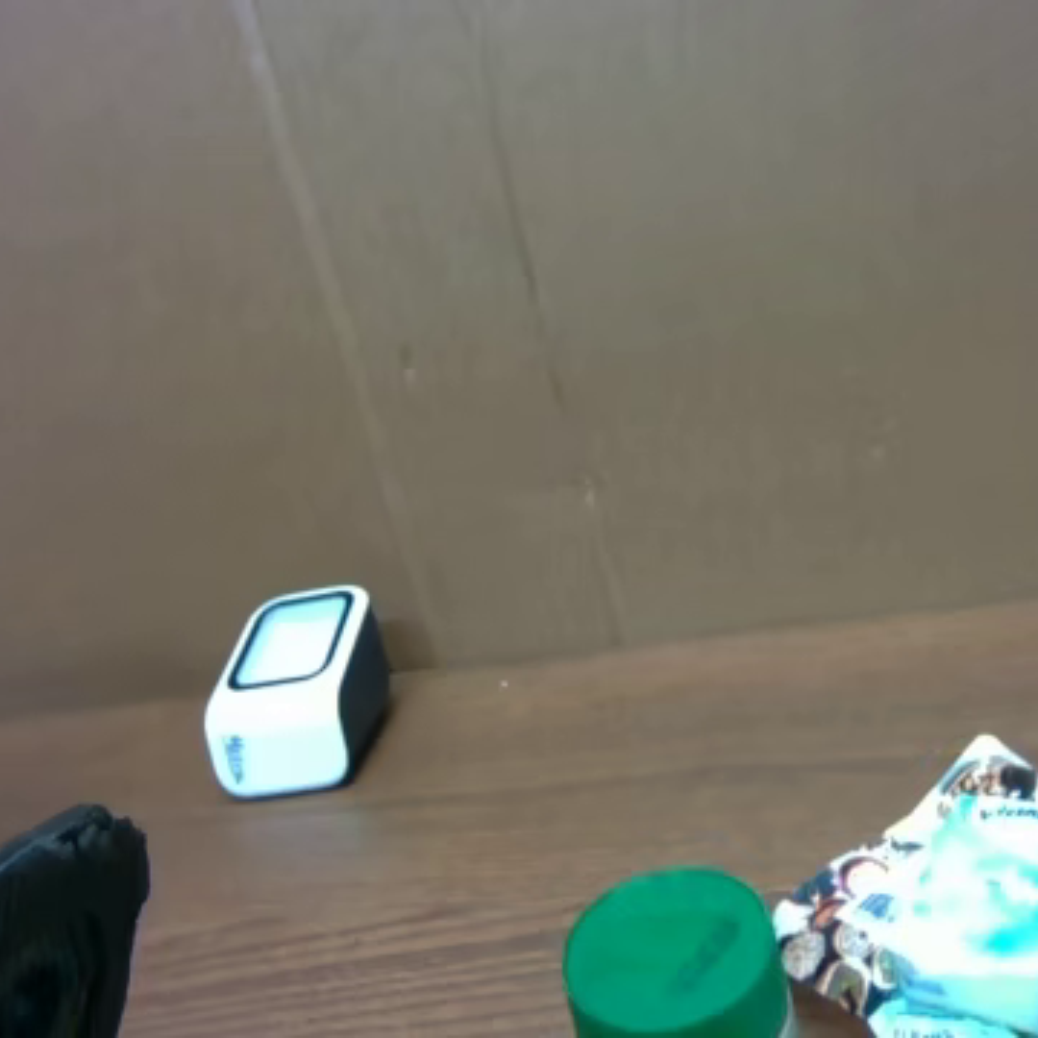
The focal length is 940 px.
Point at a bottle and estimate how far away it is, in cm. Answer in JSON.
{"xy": [673, 970], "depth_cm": 26.7}
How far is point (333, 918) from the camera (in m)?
0.457
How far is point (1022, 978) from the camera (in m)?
0.260
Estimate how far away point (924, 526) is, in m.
0.604
